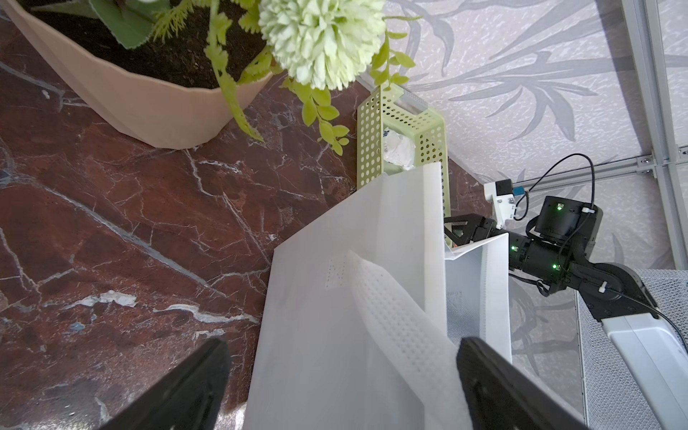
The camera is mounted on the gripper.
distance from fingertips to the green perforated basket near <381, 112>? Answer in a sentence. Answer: I estimate 43.4 centimeters.
